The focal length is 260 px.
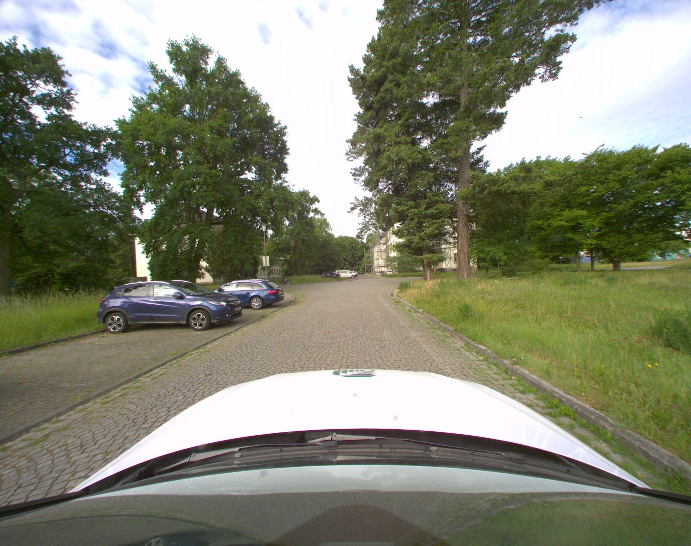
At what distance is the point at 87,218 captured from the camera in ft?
56.4

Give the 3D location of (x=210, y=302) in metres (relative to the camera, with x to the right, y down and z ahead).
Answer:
(-4.38, 0.95, 8.11)

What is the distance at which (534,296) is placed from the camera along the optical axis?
8.17 m

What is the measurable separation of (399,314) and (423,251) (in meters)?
12.5

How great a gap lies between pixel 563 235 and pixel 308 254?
48.0 m

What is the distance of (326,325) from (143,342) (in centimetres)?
482

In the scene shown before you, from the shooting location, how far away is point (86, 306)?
9008 millimetres

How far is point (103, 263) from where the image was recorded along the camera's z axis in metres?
24.4

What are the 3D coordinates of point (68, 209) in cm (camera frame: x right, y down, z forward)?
(-1888, -410, 1735)

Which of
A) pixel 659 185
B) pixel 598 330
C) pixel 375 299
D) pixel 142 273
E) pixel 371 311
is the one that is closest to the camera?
pixel 598 330

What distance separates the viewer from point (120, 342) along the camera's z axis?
6978 mm

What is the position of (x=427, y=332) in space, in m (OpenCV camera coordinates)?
(1.92, 1.49, 6.43)

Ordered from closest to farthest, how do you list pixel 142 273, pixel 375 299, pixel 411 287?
pixel 375 299 < pixel 411 287 < pixel 142 273

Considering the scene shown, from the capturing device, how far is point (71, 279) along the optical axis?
24956 millimetres

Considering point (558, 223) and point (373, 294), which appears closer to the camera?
point (373, 294)

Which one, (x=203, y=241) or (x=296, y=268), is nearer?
(x=203, y=241)

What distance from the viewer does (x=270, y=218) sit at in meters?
30.6

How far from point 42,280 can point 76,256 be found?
574cm

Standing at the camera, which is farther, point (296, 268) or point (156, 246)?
point (296, 268)

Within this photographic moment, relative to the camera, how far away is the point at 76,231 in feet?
67.9

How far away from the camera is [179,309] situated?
8087mm

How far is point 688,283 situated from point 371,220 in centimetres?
1816

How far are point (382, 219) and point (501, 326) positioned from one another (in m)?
17.2
